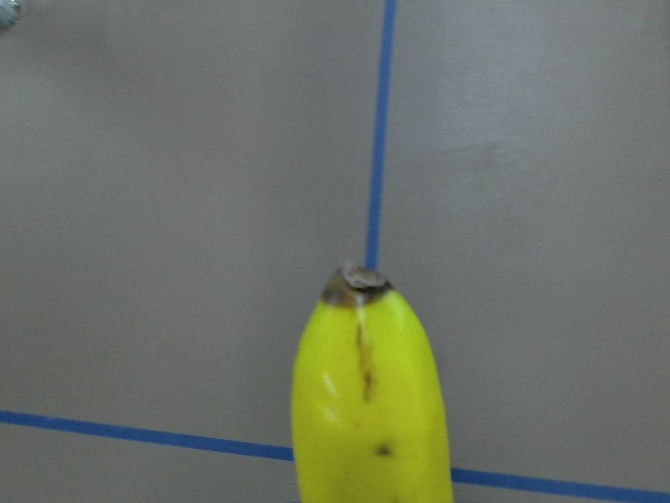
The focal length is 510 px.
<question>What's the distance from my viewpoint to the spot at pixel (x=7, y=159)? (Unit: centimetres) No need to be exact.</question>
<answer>52 cm</answer>
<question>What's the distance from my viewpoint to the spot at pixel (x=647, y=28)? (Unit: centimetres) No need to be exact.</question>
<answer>41 cm</answer>
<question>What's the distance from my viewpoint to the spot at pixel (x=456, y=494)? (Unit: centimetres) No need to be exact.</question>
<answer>38 cm</answer>
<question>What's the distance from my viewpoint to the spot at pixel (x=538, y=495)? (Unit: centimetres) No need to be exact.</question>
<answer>37 cm</answer>
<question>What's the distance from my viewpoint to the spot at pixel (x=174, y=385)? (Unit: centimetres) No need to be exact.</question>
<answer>45 cm</answer>
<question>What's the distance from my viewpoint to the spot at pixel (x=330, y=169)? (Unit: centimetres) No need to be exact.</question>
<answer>45 cm</answer>
